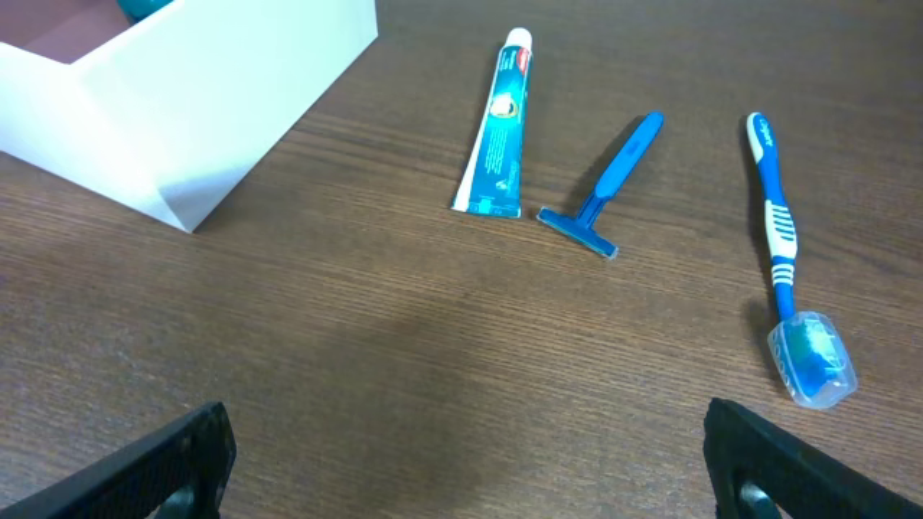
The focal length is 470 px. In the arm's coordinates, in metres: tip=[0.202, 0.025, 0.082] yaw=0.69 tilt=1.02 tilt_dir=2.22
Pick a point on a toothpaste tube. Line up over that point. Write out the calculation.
Toothpaste tube: at (488, 189)
Spot straight below the gripper: (442, 492)
Gap right in the picture ≈ 0.020 m
Gap up in the picture ≈ 0.140 m
Picture right, in the arm's axes = (cos(yaw), sin(yaw)) = (cos(0.69), sin(0.69)) = (0.771, 0.637)
Picture up, in the arm's axes = (-sin(yaw), cos(yaw)) = (-0.637, 0.771)
Move = gap right × picture right + gap up × picture up = 0.020 × (0.771, 0.637) + 0.140 × (-0.637, 0.771) = (-0.074, 0.121) m
Target = tip + move = (0.202, 0.025) + (-0.074, 0.121) = (0.128, 0.146) m
Distance to move = √((-0.074)² + 0.121²) = 0.142 m
Lined up before moving (within 0.02 m)? 0.142 ≥ 0.02, so no
